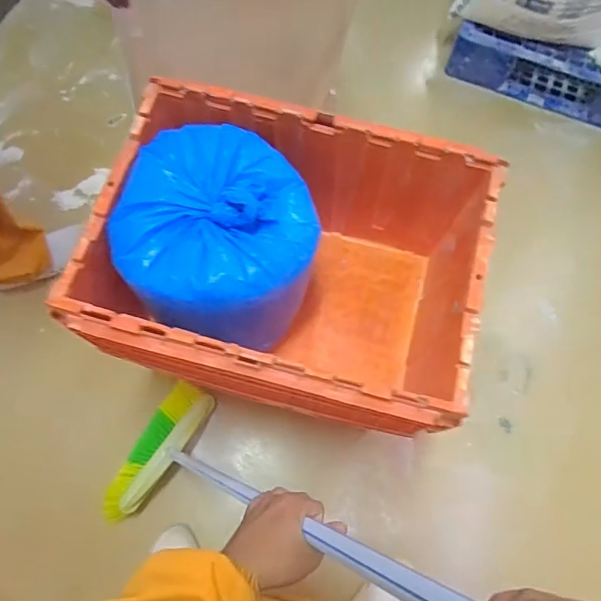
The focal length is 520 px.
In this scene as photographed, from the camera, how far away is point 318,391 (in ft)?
2.27

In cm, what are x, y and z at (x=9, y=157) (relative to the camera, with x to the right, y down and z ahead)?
(-91.7, -44.9, 162.8)

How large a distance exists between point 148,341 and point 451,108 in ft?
5.28

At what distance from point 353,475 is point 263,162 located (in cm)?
85.6

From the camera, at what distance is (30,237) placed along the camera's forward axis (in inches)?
53.01

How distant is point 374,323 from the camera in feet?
3.52

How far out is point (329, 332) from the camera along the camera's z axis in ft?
3.50

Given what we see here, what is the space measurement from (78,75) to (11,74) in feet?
0.95

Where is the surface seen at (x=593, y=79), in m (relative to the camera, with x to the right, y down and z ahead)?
(0.914, -0.690, 1.611)

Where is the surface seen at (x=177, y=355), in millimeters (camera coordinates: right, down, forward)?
(-171, 77, 720)

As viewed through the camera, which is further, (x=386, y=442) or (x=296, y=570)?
(x=386, y=442)

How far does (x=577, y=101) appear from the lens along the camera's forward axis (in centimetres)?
167.3

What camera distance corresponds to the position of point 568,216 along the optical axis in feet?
6.13

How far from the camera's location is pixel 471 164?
831 millimetres

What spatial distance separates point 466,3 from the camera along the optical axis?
158.4 centimetres

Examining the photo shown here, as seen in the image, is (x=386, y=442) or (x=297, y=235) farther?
(x=386, y=442)

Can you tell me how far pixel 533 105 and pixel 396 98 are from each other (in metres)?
0.56

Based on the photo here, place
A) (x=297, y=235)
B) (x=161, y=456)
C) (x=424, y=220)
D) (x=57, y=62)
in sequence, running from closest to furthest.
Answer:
(x=297, y=235) → (x=424, y=220) → (x=161, y=456) → (x=57, y=62)

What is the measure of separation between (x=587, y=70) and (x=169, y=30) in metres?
1.34

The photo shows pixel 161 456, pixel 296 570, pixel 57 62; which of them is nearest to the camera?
pixel 296 570

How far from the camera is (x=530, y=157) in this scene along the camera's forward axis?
1.84 meters

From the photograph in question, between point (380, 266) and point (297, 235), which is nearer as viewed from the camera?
point (297, 235)

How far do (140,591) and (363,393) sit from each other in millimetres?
375
